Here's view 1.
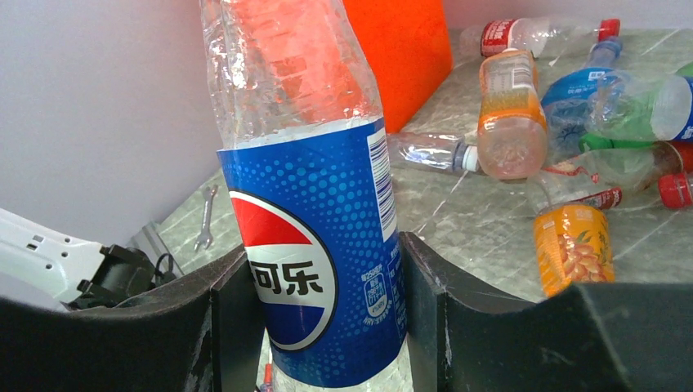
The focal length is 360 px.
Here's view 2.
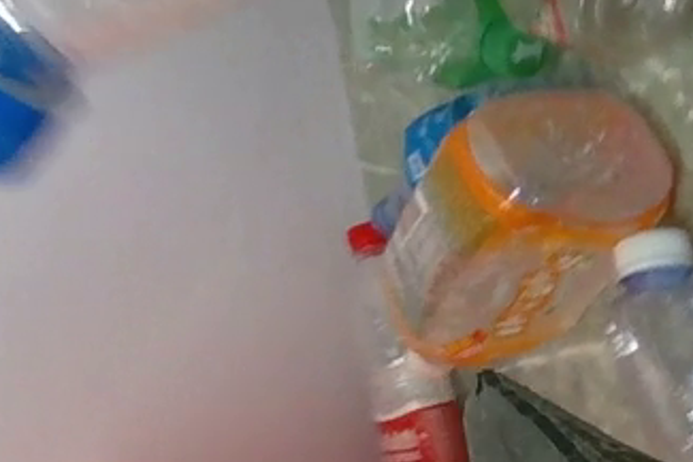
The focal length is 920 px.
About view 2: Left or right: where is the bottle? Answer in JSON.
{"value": "right"}
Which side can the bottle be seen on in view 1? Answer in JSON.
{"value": "right"}
